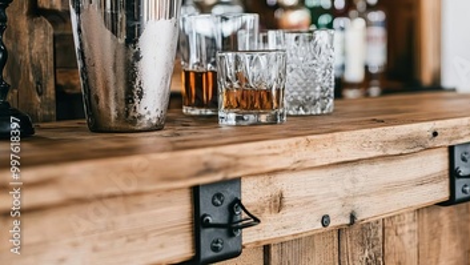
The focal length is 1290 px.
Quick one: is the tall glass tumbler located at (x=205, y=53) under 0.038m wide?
No

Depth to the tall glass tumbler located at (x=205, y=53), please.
The tall glass tumbler located at (x=205, y=53) sits about 1.51m away.

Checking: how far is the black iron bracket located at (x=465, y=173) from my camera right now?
The depth is 1.53m.

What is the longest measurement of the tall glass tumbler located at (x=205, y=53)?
I make the tall glass tumbler located at (x=205, y=53) about 0.13m.

